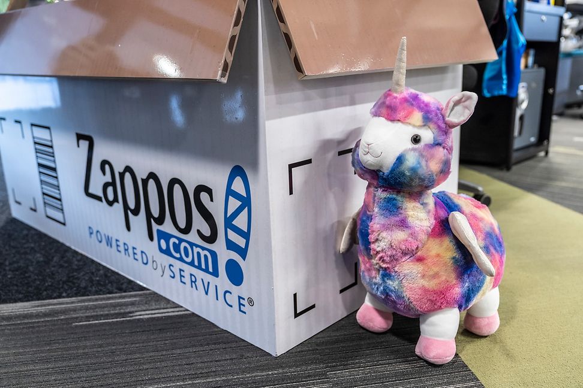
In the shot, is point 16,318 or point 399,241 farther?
point 16,318

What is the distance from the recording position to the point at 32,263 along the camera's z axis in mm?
1388

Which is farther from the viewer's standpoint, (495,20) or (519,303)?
(495,20)

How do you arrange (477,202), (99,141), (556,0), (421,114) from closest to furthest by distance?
(421,114), (477,202), (99,141), (556,0)

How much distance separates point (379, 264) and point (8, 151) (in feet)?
4.77

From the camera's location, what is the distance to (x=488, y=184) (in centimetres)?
202

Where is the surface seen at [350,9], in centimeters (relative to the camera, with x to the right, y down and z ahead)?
(11, -33, 84)

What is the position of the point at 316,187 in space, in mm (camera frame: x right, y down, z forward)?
(49, -14, 922)

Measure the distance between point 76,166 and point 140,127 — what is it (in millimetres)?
371

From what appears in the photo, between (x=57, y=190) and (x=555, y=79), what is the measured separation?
234 centimetres

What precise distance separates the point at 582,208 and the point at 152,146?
60.5 inches

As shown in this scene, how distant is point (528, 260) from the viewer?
129 cm

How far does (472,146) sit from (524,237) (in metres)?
0.99

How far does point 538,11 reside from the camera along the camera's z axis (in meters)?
2.10

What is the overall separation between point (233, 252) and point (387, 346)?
36 cm

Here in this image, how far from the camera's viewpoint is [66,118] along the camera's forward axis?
1.32 metres

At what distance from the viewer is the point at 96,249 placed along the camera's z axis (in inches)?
54.1

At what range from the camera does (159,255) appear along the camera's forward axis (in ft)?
3.76

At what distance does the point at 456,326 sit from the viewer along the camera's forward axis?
0.86 m

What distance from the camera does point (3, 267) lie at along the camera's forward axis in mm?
1361

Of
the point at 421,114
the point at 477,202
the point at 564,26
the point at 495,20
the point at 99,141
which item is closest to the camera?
the point at 421,114

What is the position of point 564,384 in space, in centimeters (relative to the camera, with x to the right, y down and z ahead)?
(47, 33, 80)

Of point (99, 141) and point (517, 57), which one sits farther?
point (517, 57)
